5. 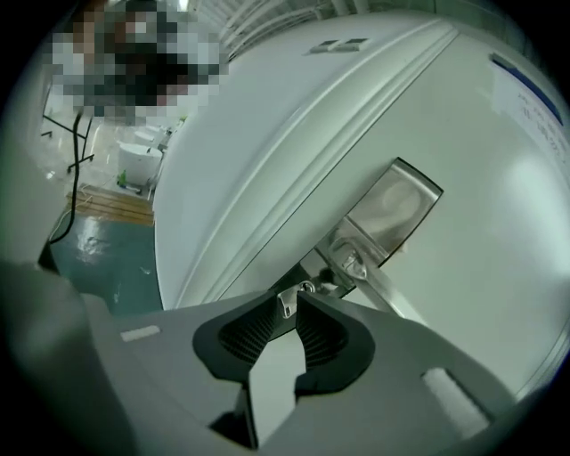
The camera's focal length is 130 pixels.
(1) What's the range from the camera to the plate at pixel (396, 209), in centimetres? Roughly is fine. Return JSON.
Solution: {"answer_cm": 11}
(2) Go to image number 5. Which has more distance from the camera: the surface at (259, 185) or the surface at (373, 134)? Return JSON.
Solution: {"answer": "surface at (259, 185)"}
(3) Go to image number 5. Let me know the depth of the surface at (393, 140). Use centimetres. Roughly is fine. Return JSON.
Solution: {"answer_cm": 13}
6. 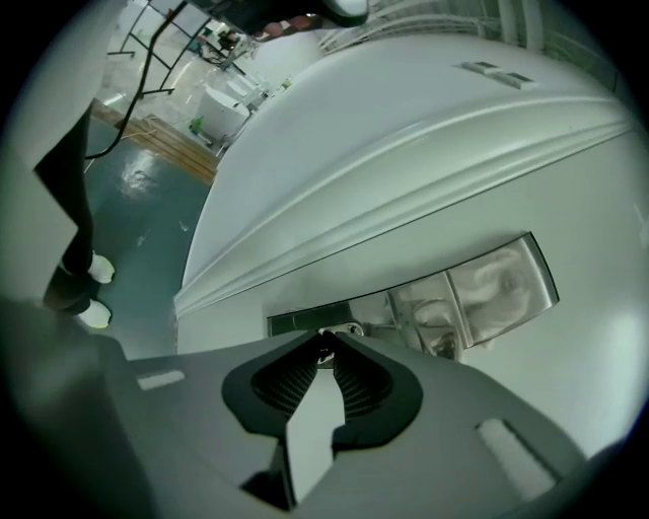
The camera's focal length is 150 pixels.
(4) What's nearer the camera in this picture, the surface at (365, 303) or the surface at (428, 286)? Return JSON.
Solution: {"answer": "surface at (428, 286)"}
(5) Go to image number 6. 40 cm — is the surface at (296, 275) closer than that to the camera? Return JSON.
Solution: {"answer": true}
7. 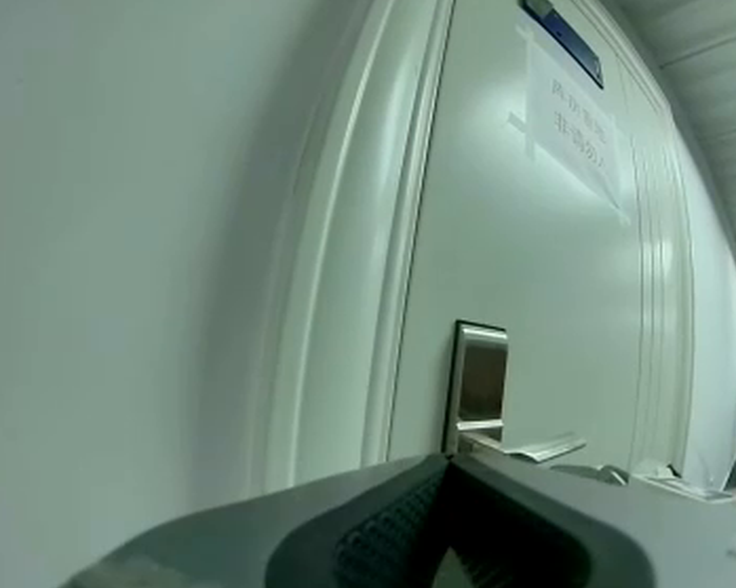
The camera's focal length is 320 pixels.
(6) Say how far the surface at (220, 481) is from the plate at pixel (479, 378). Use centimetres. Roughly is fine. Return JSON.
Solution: {"answer_cm": 24}
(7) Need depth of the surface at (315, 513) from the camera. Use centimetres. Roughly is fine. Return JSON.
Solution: {"answer_cm": 7}
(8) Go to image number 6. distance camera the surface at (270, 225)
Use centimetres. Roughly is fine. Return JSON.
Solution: {"answer_cm": 24}
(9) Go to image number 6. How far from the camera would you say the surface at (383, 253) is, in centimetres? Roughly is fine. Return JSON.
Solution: {"answer_cm": 15}
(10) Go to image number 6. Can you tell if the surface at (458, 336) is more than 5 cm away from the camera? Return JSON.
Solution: {"answer": true}
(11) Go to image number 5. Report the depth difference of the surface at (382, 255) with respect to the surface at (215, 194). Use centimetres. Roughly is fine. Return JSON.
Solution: {"answer_cm": -20}
